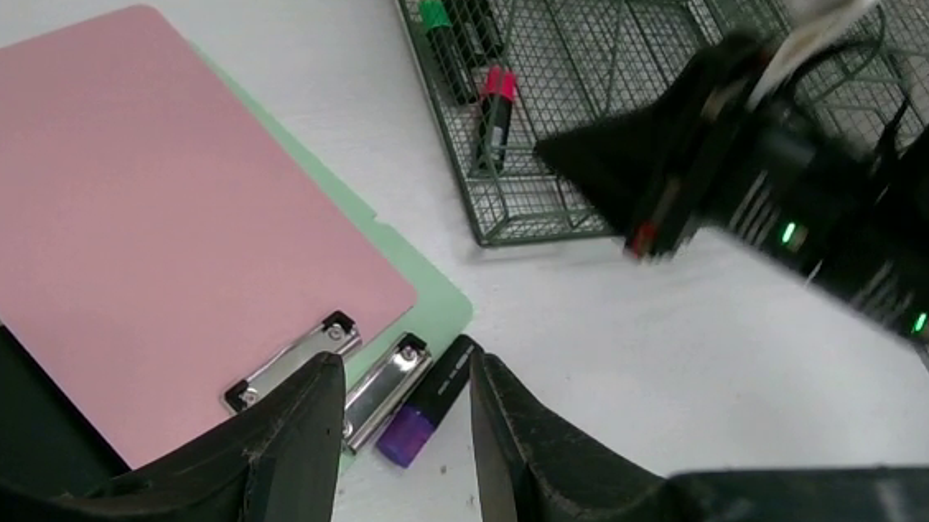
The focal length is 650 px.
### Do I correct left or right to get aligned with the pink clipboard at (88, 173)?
left

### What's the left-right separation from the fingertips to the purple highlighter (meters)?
right 0.007 metres

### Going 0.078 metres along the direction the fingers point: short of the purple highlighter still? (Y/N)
Y

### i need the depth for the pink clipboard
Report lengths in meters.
0.410 metres

